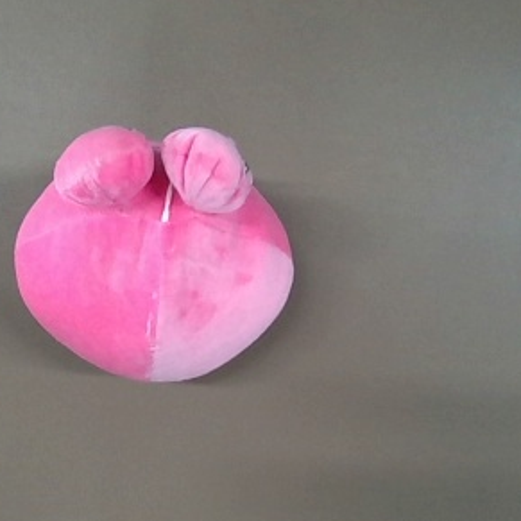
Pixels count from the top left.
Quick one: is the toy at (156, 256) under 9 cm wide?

No

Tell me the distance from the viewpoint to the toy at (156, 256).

41.2 cm

